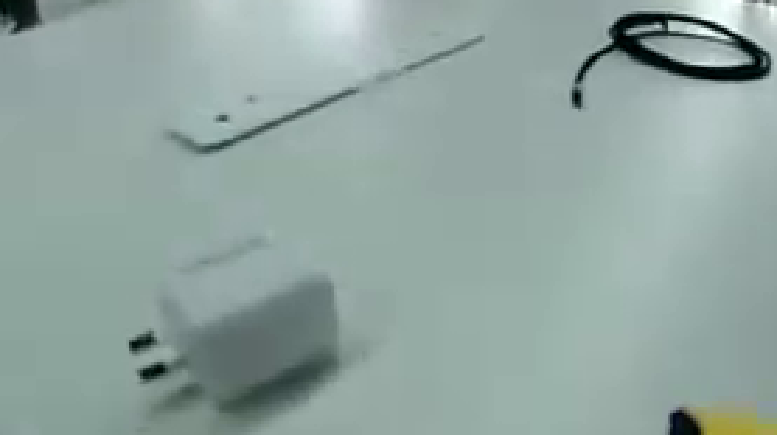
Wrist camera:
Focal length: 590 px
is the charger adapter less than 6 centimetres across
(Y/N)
Y

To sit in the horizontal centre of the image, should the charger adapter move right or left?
right

